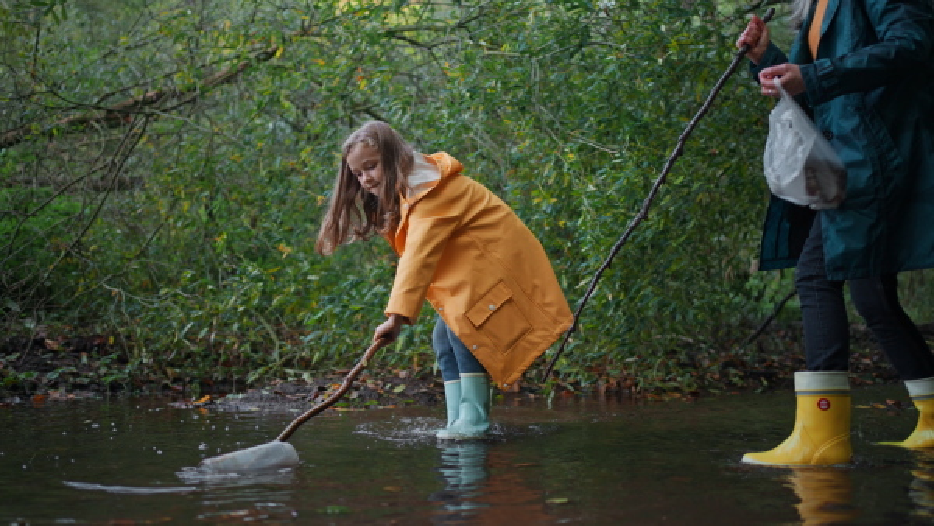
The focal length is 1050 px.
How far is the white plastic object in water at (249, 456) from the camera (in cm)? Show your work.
Edge pixels: (200, 466), (298, 453)
True size ≈ 33.3 cm
Apparent size = √((298 − 200)² + (466 − 453)²) = 99 px
Distance from the camera = focal length × true size / apparent size = 1050 × 33.3 / 99 = 353.2 cm
